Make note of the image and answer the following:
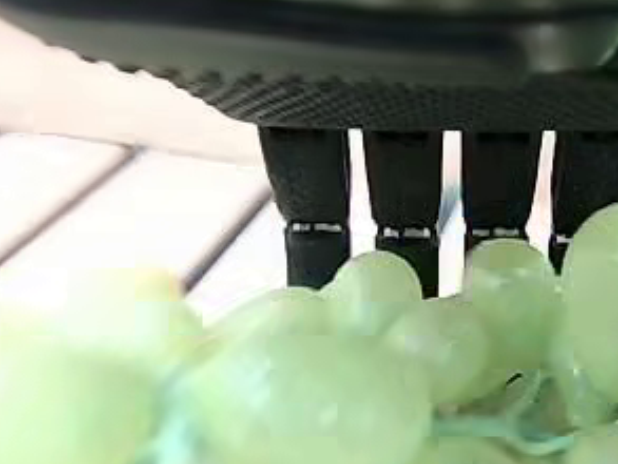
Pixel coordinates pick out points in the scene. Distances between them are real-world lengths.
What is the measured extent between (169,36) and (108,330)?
0.04 meters

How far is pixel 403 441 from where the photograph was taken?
7.3 cm

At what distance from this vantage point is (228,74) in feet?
0.23

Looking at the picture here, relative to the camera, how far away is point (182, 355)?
85mm

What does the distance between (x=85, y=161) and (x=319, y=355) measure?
0.26m

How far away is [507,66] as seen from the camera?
6.0 centimetres

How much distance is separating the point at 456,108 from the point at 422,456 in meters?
0.04

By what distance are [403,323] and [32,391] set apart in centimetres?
4.3

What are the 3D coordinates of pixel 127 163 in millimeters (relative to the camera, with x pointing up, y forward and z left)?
(28, 306, 75)

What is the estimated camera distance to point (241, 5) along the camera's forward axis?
0.06 meters

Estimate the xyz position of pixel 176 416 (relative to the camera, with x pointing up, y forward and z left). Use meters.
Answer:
(-0.022, 0.079, 0.016)

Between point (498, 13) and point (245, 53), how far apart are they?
2.3 centimetres

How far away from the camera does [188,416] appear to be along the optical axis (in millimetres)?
78

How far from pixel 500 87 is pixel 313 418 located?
41 millimetres

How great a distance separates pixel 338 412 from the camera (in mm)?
72

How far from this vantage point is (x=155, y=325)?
0.293 ft

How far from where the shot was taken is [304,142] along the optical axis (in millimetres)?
119

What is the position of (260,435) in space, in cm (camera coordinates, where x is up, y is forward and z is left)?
(-2.3, 7.2, 0.5)
